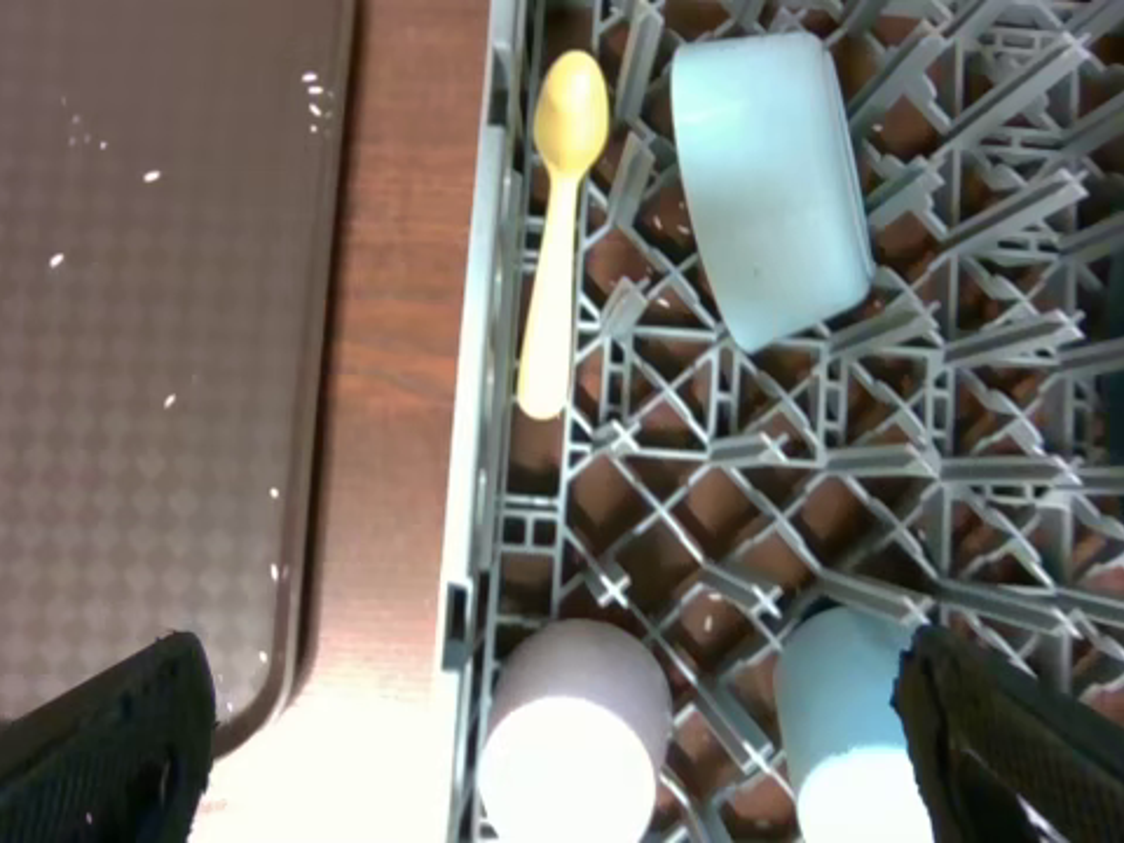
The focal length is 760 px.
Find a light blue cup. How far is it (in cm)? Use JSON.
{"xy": [769, 174], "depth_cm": 24.9}
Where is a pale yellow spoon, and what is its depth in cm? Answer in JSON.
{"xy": [572, 120], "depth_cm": 33.0}
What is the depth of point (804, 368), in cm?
35.1
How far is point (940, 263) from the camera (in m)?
0.351
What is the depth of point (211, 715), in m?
0.099
